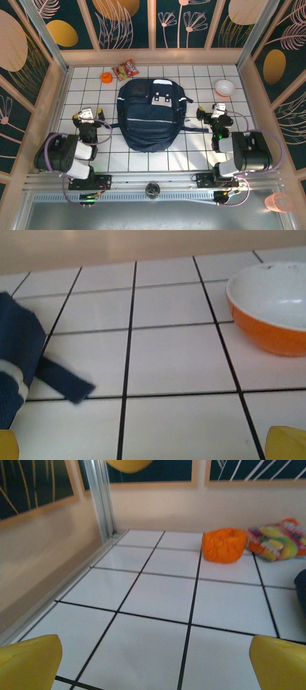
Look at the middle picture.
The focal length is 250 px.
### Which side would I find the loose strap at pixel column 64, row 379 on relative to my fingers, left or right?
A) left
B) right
A)

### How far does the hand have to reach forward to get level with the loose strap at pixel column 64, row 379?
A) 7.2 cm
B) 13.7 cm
B)

